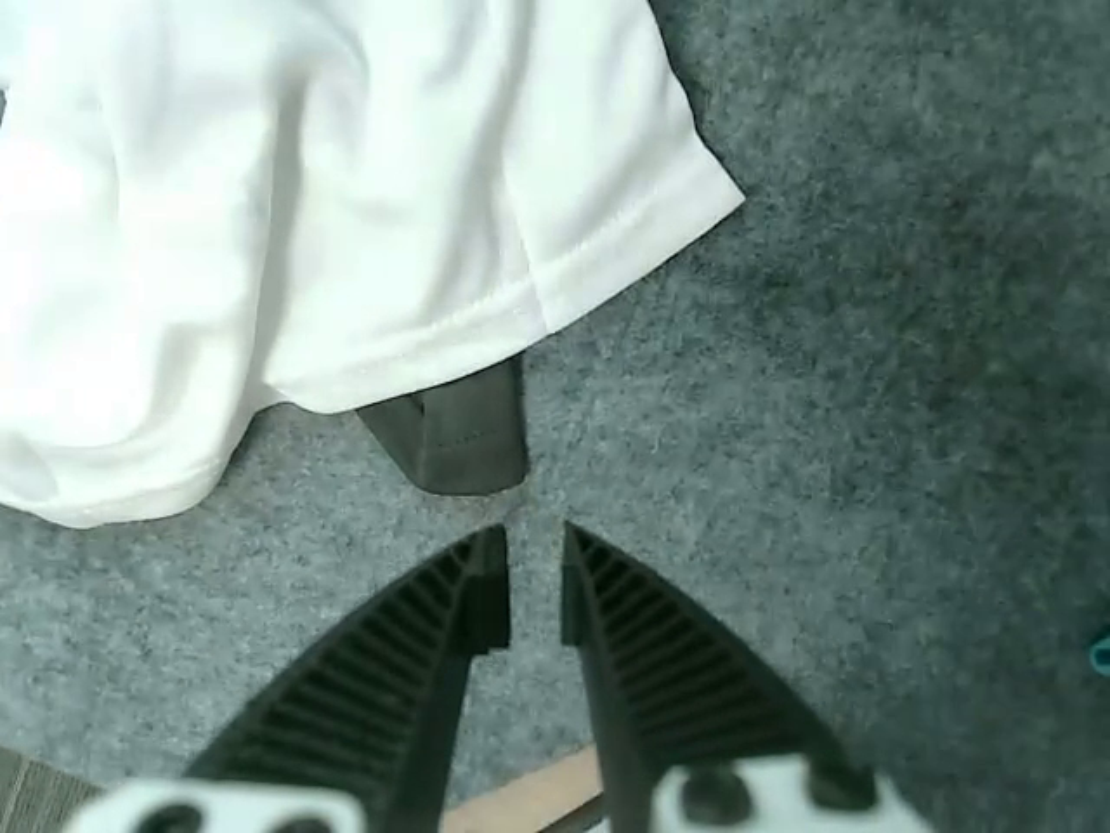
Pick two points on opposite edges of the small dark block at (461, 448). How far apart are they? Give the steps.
True size ≈ 3.5 cm
Edge pixels: (440, 386), (478, 496)
Apparent size = sqrt((478 - 440)^2 + (496 - 386)^2) = 116 px
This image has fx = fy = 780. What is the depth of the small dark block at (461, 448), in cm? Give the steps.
Depth = focal length * true size / apparent size = 780 * 3.5 / 116 = 23.5 cm
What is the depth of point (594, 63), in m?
0.190
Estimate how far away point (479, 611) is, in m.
0.115
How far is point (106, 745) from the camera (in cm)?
26.2
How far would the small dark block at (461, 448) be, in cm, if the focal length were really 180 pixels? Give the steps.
Depth = focal length * true size / apparent size = 180 * 3.5 / 116 = 5.4 cm
